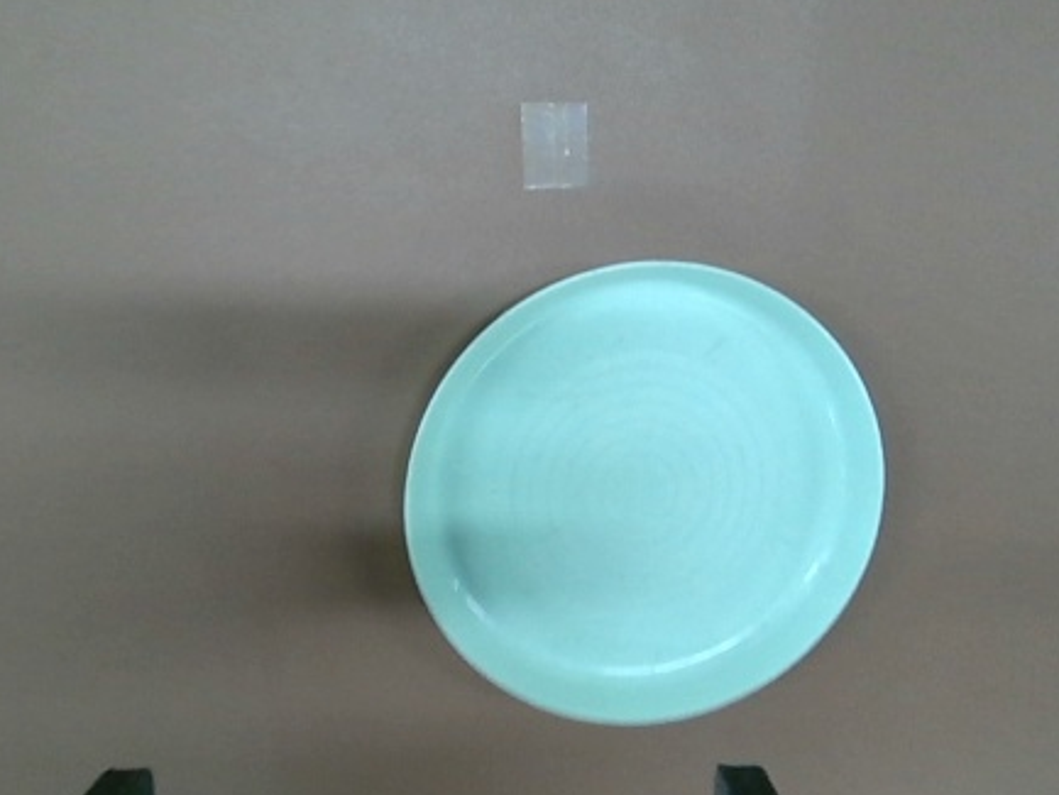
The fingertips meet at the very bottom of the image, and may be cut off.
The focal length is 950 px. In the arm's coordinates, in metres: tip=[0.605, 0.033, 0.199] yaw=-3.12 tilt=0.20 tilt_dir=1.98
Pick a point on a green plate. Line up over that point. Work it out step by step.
Green plate: pixel (646, 473)
Where the gripper would land: (424, 454)
Error right in the picture ≈ 0.086 m
Error up in the picture ≈ -0.015 m
Picture right, in the arm's axes = (cos(yaw), sin(yaw)) = (cos(-3.12), sin(-3.12)) = (-1.000, -0.022)
Picture up, in the arm's axes = (-sin(yaw), cos(yaw)) = (0.022, -1.000)
Move = error right × picture right + error up × picture up = 0.086 × (-1.000, -0.022) + (-0.015) × (0.022, -1.000) = (-0.086, 0.013) m
Goal = tip + move = (0.605, 0.033) + (-0.086, 0.013) = (0.519, 0.046) m
Distance to move = √((-0.086)² + 0.013²) = 0.087 m
Lined up already (within 0.02 m)? 0.087 ≥ 0.02, so no
